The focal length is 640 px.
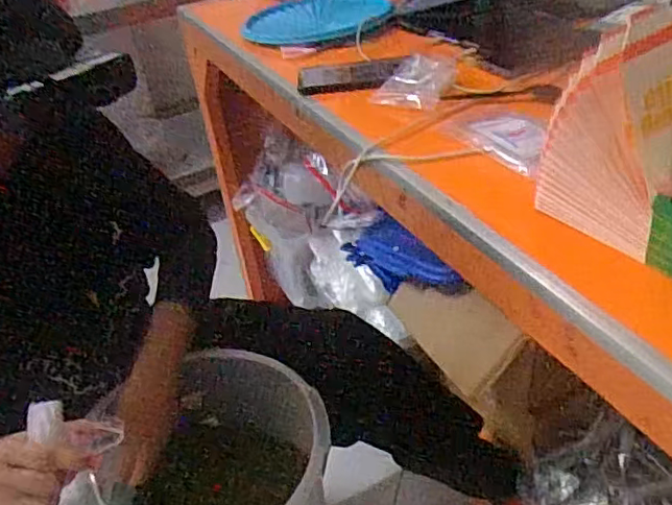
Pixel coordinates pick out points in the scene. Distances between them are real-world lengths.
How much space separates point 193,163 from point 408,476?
1275 mm

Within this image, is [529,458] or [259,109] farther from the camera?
[259,109]

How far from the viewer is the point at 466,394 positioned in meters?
1.10

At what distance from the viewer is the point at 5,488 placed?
50.2 centimetres

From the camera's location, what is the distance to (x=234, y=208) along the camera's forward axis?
1499mm

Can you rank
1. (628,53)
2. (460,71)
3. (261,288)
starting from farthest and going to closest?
(261,288) > (460,71) > (628,53)

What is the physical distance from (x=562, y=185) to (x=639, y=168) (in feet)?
0.24

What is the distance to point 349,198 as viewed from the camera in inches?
49.77

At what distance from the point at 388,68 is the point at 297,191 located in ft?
1.90

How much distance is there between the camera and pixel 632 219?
485 mm

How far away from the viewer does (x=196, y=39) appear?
3.973ft

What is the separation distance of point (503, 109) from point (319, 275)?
683mm

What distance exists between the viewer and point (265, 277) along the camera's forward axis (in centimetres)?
163.1

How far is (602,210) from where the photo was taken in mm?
505

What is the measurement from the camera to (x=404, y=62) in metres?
0.83

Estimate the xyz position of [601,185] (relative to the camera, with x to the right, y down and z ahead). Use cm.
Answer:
(20.8, -5.3, 49.8)

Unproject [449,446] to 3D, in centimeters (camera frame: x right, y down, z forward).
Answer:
(19.9, 33.9, 111.6)

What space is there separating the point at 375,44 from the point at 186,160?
4.229 feet

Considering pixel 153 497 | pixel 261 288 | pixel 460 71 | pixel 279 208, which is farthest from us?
pixel 261 288

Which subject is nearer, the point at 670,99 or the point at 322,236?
the point at 670,99

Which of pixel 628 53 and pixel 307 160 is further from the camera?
pixel 307 160

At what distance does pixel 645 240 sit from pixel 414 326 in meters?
0.65

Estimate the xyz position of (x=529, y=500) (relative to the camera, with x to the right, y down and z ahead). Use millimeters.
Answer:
(313, 401, 1030)
